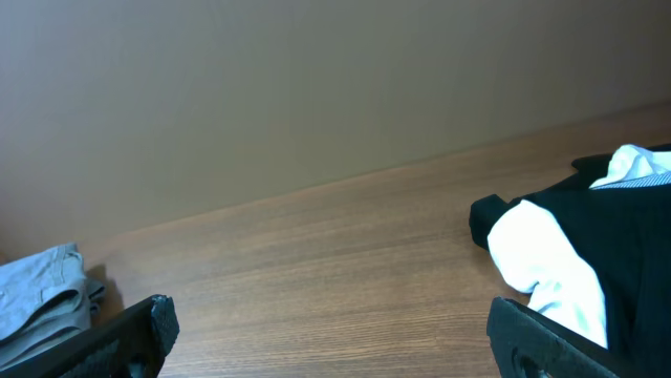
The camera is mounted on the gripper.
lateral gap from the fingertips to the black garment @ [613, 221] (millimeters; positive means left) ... -266
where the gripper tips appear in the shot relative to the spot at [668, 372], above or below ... above
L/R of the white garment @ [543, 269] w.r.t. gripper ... right
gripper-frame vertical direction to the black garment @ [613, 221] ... down
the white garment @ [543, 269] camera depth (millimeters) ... 283
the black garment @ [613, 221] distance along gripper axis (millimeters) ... 209
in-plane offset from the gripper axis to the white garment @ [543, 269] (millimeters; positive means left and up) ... -176, -109
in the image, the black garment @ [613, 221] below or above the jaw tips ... above
